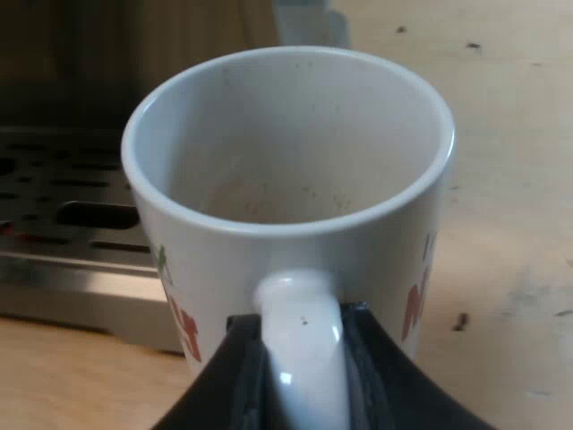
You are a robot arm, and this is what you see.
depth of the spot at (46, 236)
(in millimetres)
Estimated at 320 millimetres.
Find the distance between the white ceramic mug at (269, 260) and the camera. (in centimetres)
The depth is 11.8 centimetres.
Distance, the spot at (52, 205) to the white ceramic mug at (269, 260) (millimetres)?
Roughly 265 millimetres in a straight line.
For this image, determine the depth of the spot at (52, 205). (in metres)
Looks like 0.340 metres.
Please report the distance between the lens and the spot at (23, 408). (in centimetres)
Estimated at 30.6 centimetres.
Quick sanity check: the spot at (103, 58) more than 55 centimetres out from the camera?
nope
